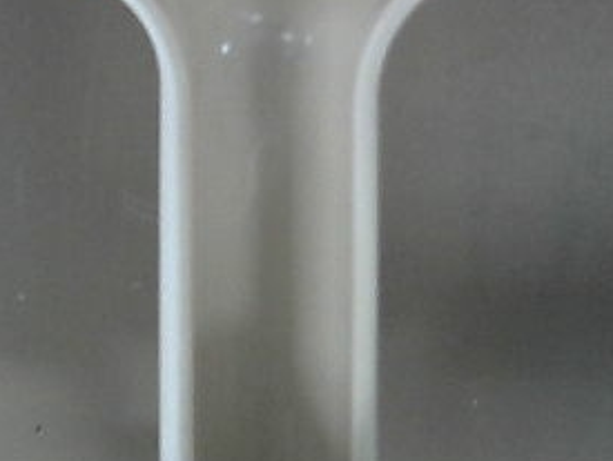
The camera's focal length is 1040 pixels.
**Question:** Work out which of point (587, 87) and point (270, 397) is closer to the camera.
**Answer:** point (270, 397)

**Question:** Between point (415, 27) and point (259, 303), which is at greater depth?
**Answer:** point (415, 27)

**Question:** Give the depth of point (466, 148) relative to the camera. [cm] No need to be exact.
**Answer:** ~24 centimeters

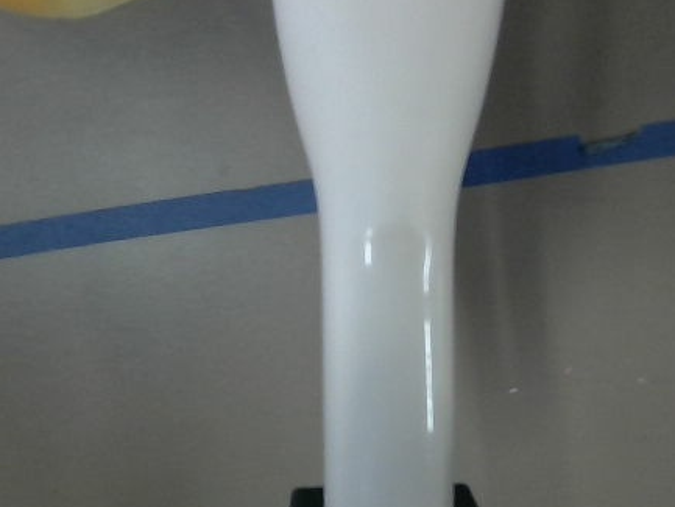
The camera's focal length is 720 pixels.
**Question:** Work out which of point (106, 172) and point (420, 490) is closer to the camera.
**Answer:** point (420, 490)

**Question:** Between point (167, 504) and point (510, 131), which is at greater depth?
**Answer:** point (167, 504)

**Question:** Give the depth of point (568, 145) relative to the camera. [cm] No need to be exact.
**Answer:** ~20 centimeters

